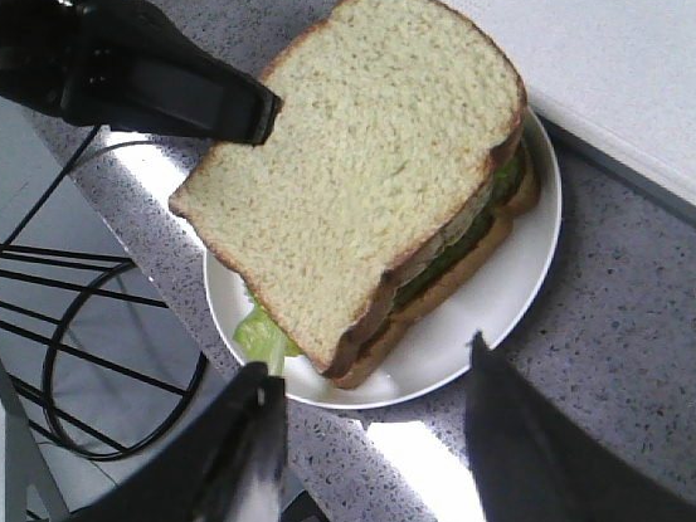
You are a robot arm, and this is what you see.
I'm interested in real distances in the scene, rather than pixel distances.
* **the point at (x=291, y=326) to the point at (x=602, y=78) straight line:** 18.7 centimetres
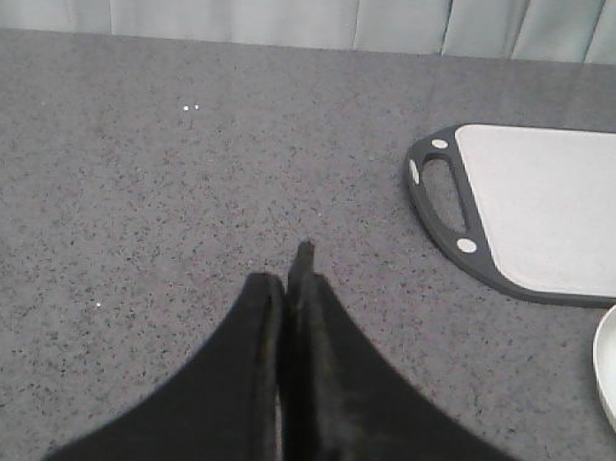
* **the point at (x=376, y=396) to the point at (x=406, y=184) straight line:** 47.9 centimetres
